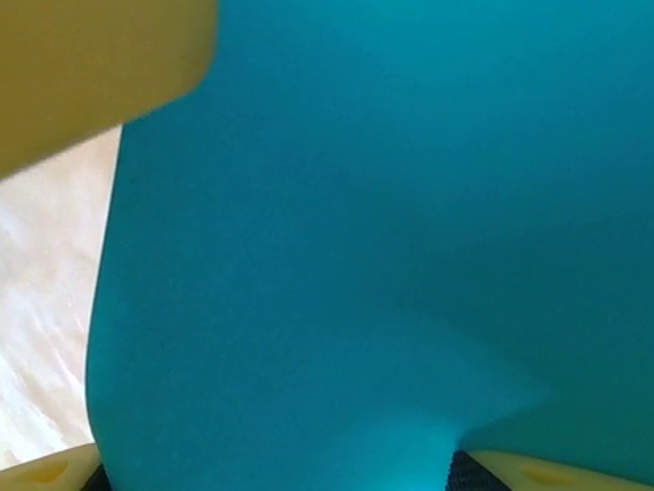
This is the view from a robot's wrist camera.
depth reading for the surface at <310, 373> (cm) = 9.5
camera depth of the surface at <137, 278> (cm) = 9.2
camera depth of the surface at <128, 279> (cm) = 9.2
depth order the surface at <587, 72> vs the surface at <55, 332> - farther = surface at <55, 332>
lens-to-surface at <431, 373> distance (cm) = 8.8
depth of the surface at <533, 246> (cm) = 7.7
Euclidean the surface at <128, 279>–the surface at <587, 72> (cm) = 6.7
